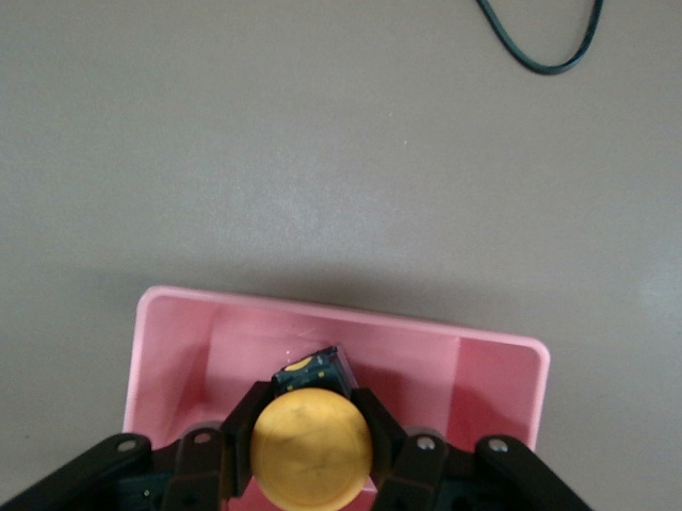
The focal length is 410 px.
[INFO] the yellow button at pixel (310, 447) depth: 5.0 inches
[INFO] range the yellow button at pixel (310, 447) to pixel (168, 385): 2.7 inches
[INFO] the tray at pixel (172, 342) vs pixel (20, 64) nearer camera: the tray at pixel (172, 342)
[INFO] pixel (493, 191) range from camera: 8.5 inches
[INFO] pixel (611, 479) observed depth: 8.7 inches
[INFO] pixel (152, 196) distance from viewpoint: 8.1 inches
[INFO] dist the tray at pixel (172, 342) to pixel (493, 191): 6.7 inches
